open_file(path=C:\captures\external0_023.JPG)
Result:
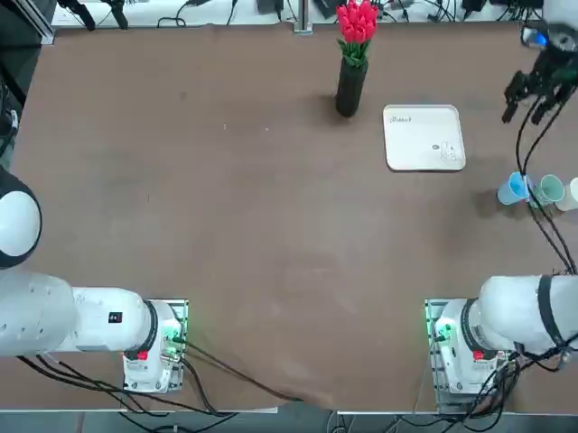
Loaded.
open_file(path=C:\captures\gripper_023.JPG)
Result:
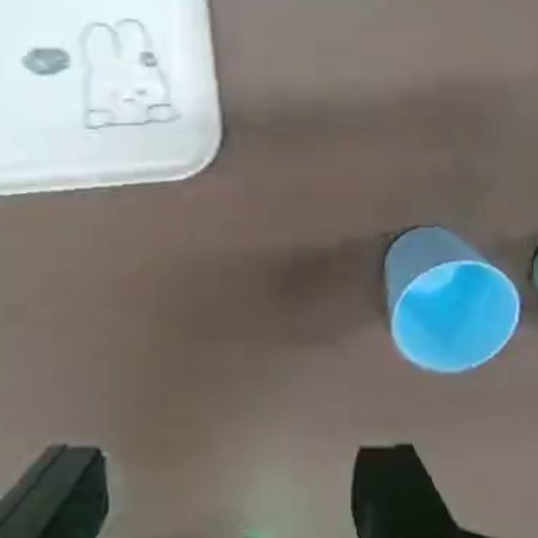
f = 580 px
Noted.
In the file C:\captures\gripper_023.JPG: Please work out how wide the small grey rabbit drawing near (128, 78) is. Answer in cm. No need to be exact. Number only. 5
